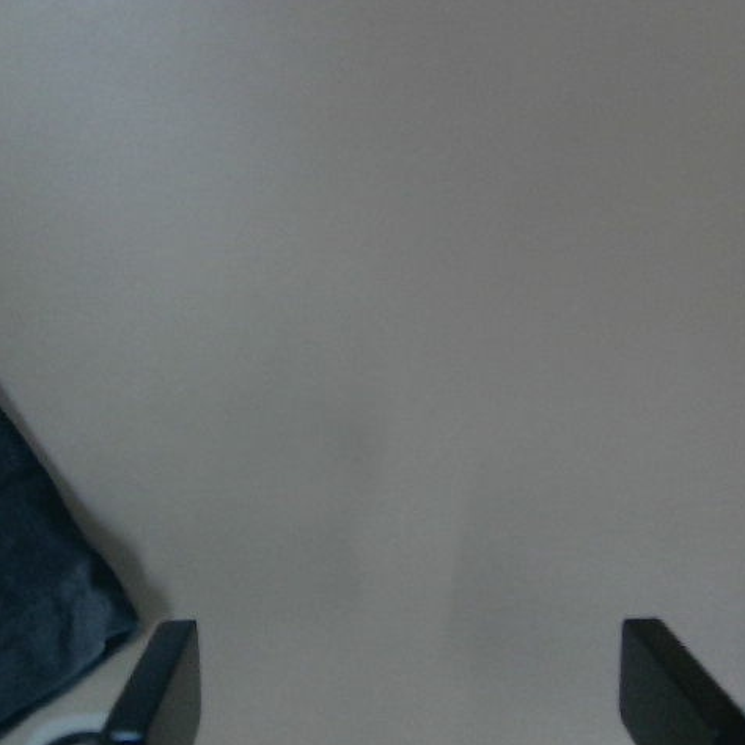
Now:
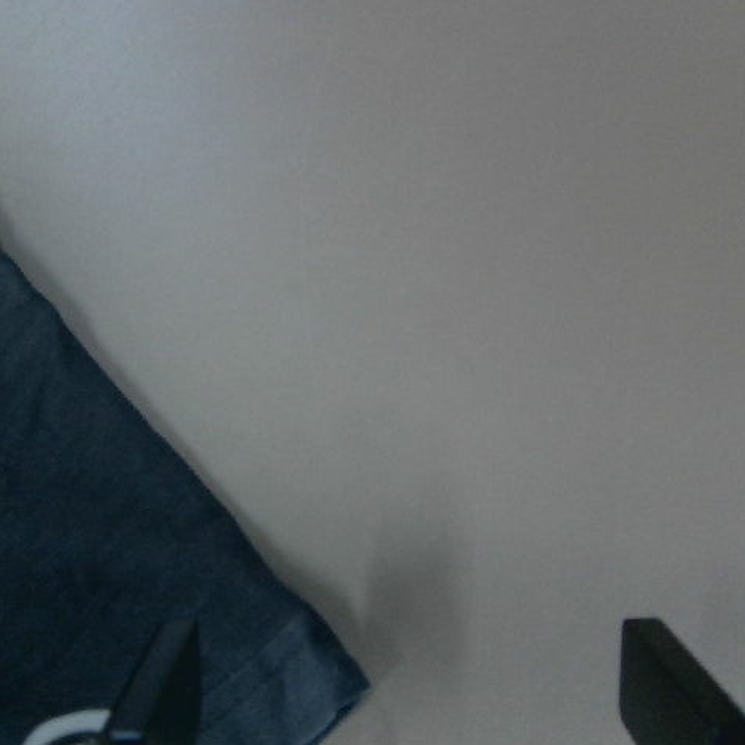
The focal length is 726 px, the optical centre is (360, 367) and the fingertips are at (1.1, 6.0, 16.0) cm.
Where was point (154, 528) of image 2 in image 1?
out of view
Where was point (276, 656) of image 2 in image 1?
[68, 593]
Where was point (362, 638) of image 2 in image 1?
[142, 582]
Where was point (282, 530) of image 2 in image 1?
[90, 489]
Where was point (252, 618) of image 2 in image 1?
[49, 560]
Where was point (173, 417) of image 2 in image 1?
[12, 387]
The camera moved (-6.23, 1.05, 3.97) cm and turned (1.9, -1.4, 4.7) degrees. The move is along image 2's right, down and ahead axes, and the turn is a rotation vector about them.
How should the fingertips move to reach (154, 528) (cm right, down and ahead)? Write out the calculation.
Same point in image 1: out of view, so can't triangulate
Depth: about 22.0 cm
Right of the camera = (x - centre x) * depth / focal length = (154 - 360) * 22.0 / 726 = -6.2 cm
Down from the camera = (y - centre y) * depth / focal length = (528 - 367) * 22.0 / 726 = 4.9 cm
Offset = (right, down, depth) - fingertips = (-6.2, 4.9, 22.0) - (1.1, 6.0, 16.0) = (-7.3, -1.1, 6.0) cm
If I closed now, would that point be between the fingertips? no
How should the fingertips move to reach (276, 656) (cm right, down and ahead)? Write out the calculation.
Same point in image 1: (68, 593)
Lens distortion: small
Without the rotation = (68, 593) rotated by (-1.9, 1.4, -4.7) degrees = (106, 640)
Parallax in x = 106 - 276 = -170 px
Pixels from centre = 106 - 360 = -254 px
Depth = (focal length * move right - pixels from centre * move ahead) / parallax = (726 * (-6.23) - (-254) * 3.97) / (-170) = (-4522.98 - (-1008.38)) / (-170) = -3514.6 / (-170) = 20.7 cm
Right of the camera = (x - centre x) * depth / focal length = (276 - 360) * 20.7 / 726 = -2.4 cm
Down from the camera = (y - centre y) * depth / focal length = (656 - 367) * 20.7 / 726 = 8.2 cm
Offset = (right, down, depth) - fingertips = (-2.4, 8.2, 20.7) - (1.1, 6.0, 16.0) = (-3.5, 2.2, 4.7) cm
If I closed now, would that point be between the fingertips? no
